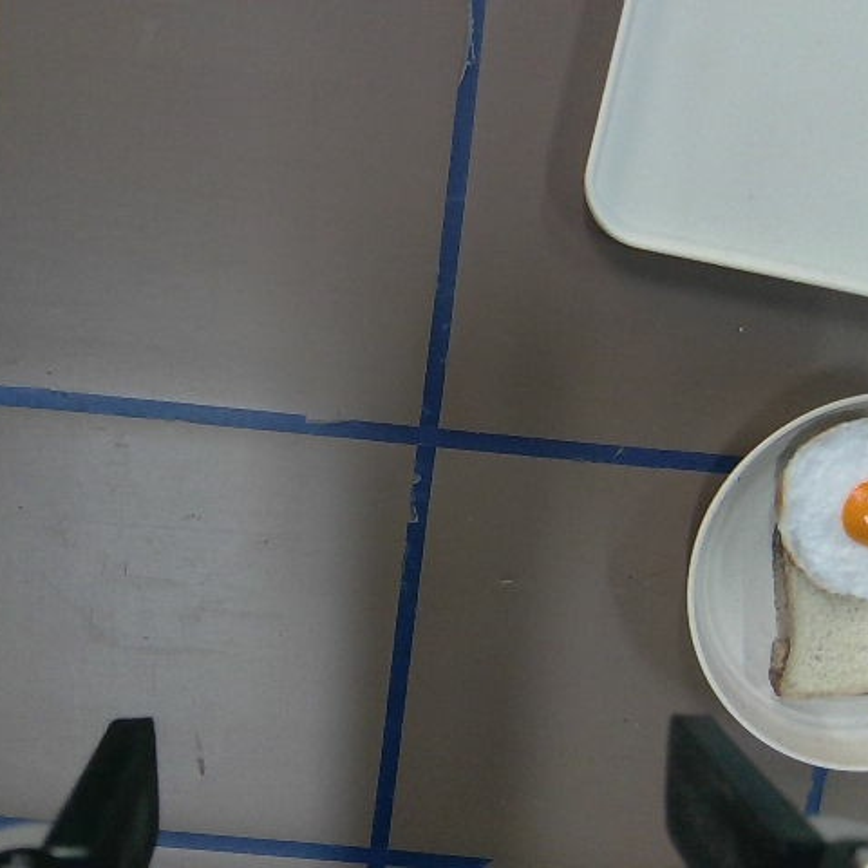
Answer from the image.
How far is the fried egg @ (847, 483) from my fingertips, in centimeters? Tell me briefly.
The fried egg @ (847, 483) lies roughly 35.0 cm from the fingertips.
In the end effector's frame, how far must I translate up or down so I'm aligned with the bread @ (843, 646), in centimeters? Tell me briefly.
Move the gripper 8.1 cm down.
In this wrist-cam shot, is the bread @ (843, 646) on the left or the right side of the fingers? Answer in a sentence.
To reach the bread @ (843, 646), the hand has to go right.
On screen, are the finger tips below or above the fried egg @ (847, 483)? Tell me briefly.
The finger tips appear below the fried egg @ (847, 483) in the camera image.
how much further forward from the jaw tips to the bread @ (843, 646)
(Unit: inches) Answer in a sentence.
Measured along the approach axis, the fingertips are short of the bread @ (843, 646) by 10.6 in.
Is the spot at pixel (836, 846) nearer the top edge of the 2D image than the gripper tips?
No.
